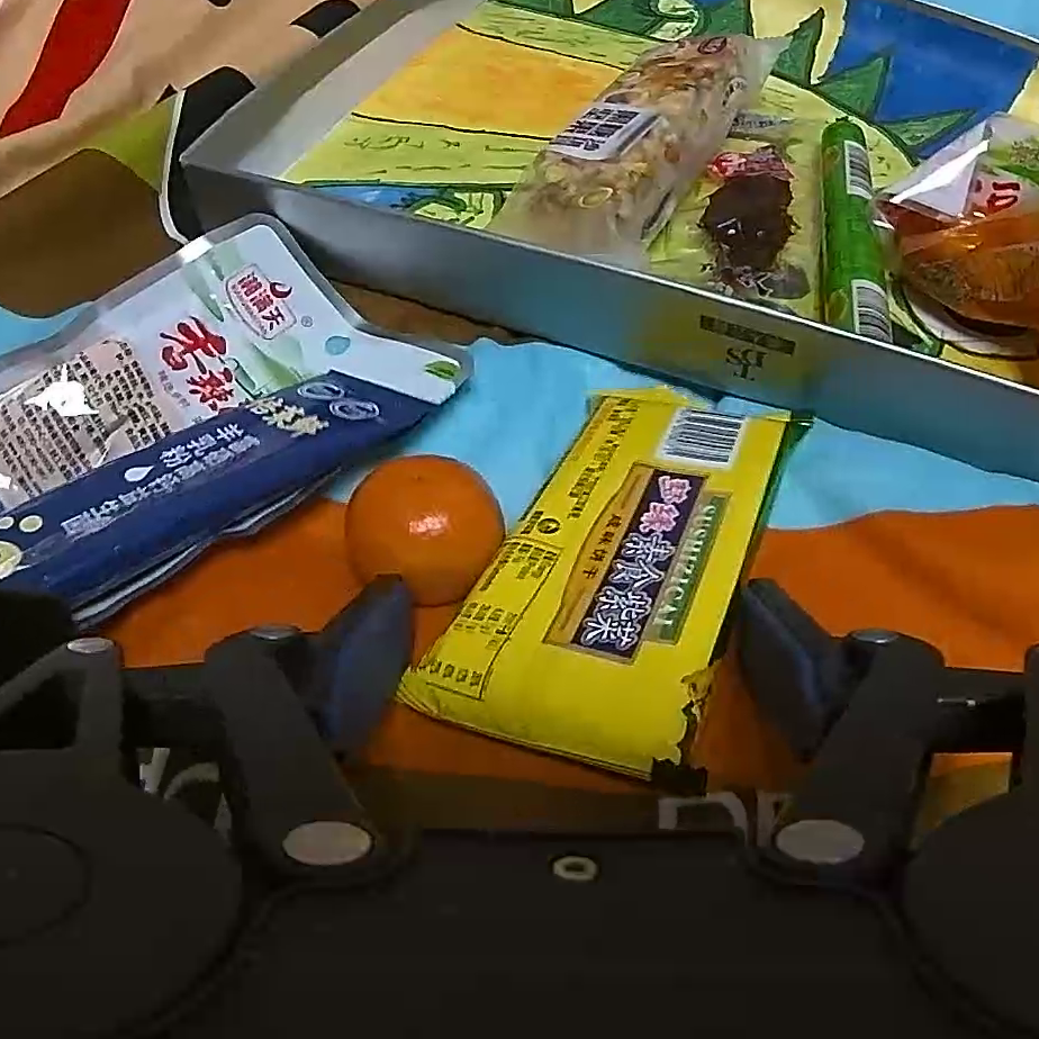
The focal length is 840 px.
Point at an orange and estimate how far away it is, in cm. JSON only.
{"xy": [426, 530], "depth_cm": 16.5}
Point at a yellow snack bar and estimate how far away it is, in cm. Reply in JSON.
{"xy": [623, 569], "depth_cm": 15.7}
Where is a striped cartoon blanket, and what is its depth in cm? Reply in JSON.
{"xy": [5, 74], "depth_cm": 28.4}
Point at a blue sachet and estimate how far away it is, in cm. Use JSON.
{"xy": [162, 502], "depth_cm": 16.4}
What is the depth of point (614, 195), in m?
0.22
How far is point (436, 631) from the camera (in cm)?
16.0
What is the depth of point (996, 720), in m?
0.08
